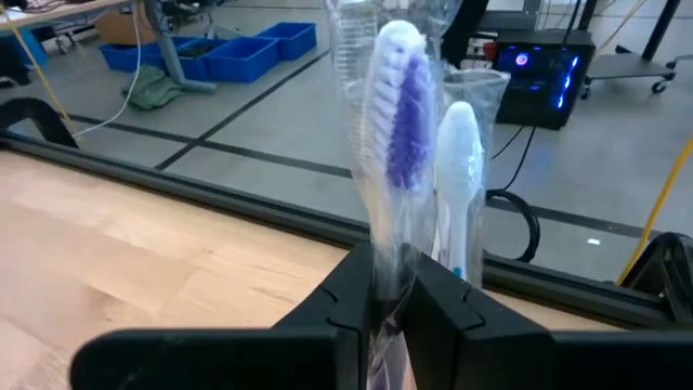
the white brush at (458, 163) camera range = 11.1 centimeters
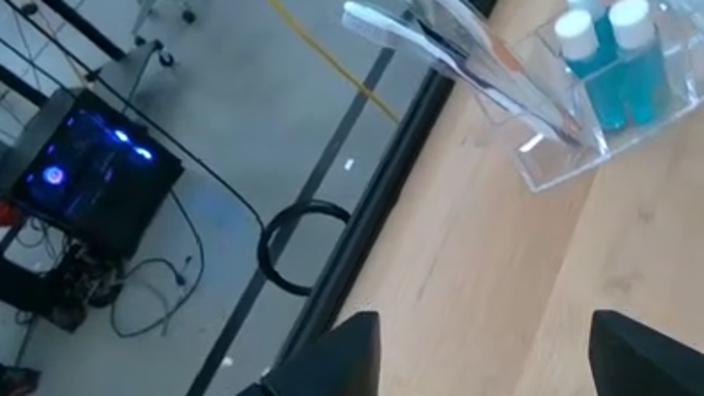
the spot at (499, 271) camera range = 38.4 centimeters
